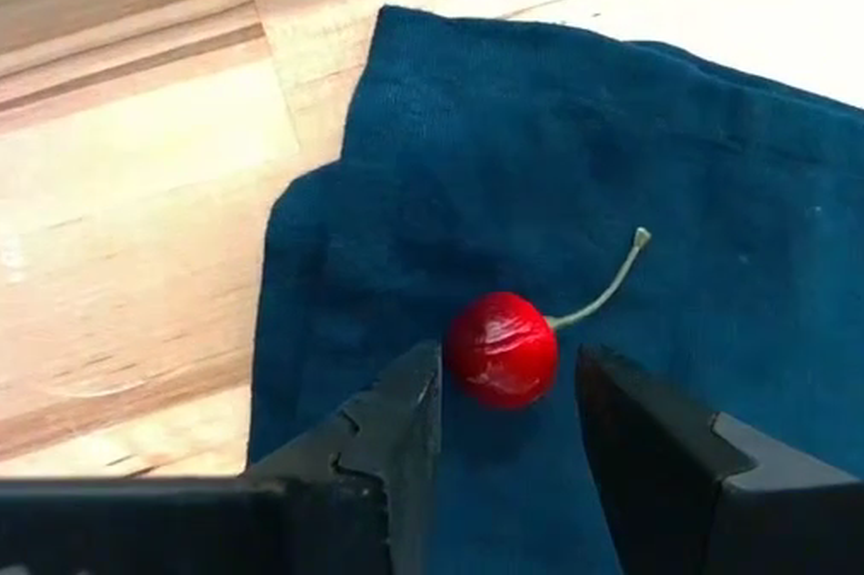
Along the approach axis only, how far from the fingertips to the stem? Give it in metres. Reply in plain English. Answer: Something like 0.011 meters.
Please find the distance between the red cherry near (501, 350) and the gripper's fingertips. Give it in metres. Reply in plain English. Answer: 0.008 meters.
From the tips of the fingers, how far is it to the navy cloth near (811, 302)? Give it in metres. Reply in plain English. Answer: 0.074 meters, roughly.
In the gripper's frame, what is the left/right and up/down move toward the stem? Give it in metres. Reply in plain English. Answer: Move the gripper 0.009 meters to the right and 0.005 meters up.
